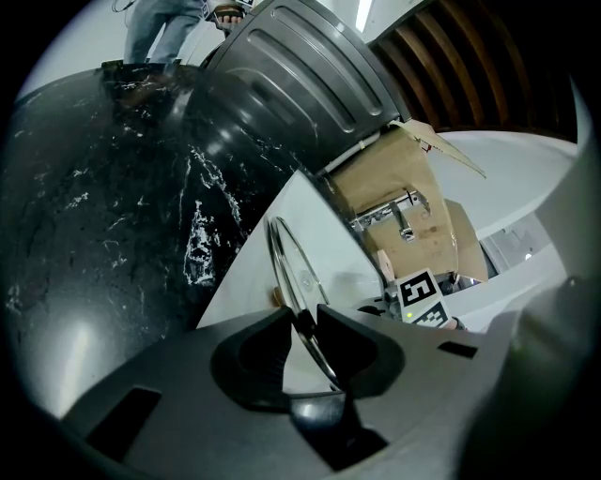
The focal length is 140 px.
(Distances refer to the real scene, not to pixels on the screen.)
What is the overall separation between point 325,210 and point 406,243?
32.9 centimetres

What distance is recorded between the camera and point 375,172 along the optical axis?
345 mm

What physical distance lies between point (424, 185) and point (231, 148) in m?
0.419

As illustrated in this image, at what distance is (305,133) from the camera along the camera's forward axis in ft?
1.240

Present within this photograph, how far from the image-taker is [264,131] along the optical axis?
18.6 cm

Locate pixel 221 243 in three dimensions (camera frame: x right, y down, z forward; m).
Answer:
(-0.050, 0.003, 0.081)

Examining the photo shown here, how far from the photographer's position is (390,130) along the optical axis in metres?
0.360

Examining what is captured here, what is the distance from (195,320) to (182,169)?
3.72 inches

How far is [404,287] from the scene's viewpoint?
0.639ft

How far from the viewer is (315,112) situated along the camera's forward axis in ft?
1.062

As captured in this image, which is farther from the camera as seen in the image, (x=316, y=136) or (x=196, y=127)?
(x=316, y=136)

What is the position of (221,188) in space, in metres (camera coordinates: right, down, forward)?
(-0.060, -0.038, 0.095)

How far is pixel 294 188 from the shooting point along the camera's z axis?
0.287 m

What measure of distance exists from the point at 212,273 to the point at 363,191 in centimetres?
41.2

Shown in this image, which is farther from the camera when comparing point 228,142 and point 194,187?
point 228,142

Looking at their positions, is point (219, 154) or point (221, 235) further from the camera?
point (219, 154)

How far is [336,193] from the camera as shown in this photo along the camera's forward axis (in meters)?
0.332
